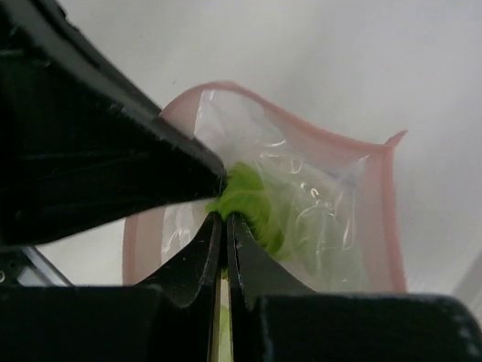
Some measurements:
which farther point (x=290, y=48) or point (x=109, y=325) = point (x=290, y=48)
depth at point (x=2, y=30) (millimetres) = 78
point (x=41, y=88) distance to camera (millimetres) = 92
